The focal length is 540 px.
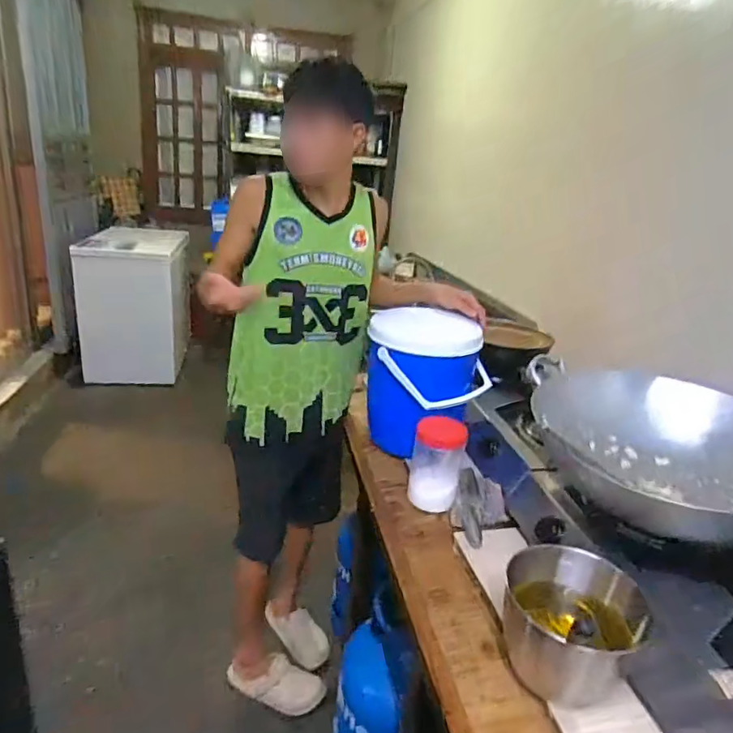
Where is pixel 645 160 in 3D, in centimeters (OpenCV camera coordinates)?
(94.6, -69.6, 182.7)

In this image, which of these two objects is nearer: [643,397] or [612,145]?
[643,397]

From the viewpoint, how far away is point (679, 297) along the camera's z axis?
5.528ft

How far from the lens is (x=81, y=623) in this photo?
7.110ft

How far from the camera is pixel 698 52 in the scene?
1519 millimetres

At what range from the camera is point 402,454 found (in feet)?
4.073

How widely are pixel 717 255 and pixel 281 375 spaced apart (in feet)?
4.128

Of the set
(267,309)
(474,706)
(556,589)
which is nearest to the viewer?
(474,706)

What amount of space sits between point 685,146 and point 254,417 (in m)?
1.494

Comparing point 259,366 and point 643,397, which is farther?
point 259,366

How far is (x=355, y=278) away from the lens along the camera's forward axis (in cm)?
135.0

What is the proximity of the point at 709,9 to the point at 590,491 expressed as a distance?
4.519 feet

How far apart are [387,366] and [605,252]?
130.0 cm

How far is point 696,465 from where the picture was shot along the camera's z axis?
107.6cm

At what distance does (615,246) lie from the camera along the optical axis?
2011mm

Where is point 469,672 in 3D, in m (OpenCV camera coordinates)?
(0.149, 0.443, 0.781)

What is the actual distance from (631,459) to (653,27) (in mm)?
1389

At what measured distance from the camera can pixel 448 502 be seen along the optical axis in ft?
3.615

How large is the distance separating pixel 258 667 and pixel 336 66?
5.018 feet

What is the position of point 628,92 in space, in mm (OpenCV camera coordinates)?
(889, -930, 1828)

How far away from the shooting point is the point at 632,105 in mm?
1828

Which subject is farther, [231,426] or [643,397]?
[231,426]

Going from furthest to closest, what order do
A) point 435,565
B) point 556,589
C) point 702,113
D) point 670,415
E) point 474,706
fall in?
point 702,113 → point 670,415 → point 435,565 → point 556,589 → point 474,706
